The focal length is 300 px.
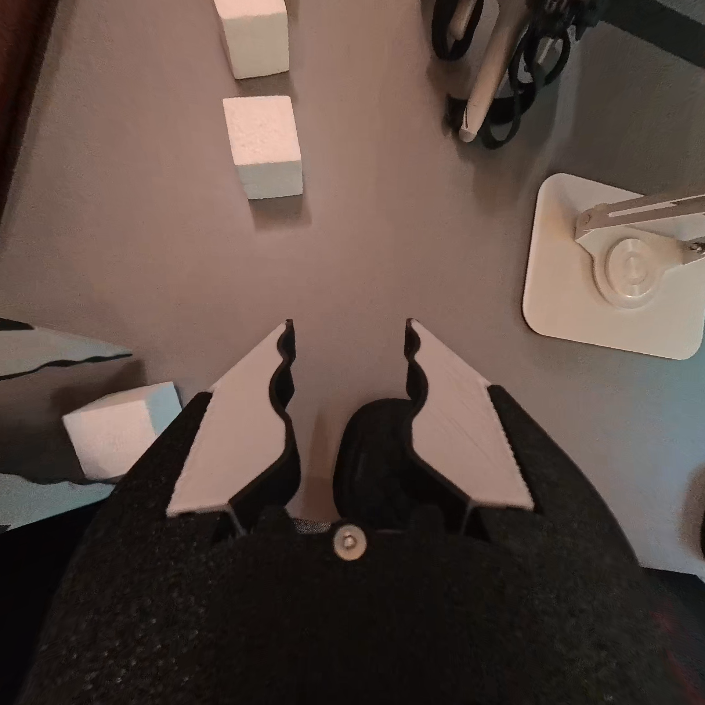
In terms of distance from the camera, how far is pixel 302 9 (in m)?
0.265

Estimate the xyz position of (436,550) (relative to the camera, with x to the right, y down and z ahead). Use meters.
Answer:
(0.014, 0.034, 0.050)

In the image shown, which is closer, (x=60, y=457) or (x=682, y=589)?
(x=60, y=457)

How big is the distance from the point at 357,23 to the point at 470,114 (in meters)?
0.137

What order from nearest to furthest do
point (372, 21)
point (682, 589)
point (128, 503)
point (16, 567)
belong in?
point (128, 503) → point (16, 567) → point (372, 21) → point (682, 589)

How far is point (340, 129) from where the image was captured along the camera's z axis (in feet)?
0.894

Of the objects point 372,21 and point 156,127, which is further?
point 372,21

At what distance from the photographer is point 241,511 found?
0.062 m

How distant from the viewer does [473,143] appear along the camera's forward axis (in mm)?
293

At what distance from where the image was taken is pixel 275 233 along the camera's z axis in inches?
10.41

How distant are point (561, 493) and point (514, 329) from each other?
0.273 metres

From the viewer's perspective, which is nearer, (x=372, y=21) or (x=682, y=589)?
(x=372, y=21)

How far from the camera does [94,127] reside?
0.241 m

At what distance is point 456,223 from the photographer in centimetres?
29.1

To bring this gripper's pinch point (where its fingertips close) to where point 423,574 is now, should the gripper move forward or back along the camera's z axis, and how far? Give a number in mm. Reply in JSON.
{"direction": "back", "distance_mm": 105}

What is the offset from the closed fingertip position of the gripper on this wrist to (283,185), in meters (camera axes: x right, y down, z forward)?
(-0.057, -0.125, 0.095)

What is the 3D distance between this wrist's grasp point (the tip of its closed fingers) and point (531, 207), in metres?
0.274

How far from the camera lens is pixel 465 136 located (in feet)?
0.907

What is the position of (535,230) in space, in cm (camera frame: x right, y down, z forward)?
(18.6, -12.5, 30.1)

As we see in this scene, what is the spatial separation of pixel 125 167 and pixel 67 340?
0.156 meters

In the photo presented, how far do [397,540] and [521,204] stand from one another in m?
0.352

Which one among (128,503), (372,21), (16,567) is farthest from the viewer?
(372,21)

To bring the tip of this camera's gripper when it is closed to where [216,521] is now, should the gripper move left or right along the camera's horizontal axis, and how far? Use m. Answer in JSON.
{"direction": "left", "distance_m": 0.026}

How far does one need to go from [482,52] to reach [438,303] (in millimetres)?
254

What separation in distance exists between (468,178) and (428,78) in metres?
0.101

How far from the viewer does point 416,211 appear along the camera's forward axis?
285 millimetres

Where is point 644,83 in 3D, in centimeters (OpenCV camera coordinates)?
(32.0, -29.4, 32.4)
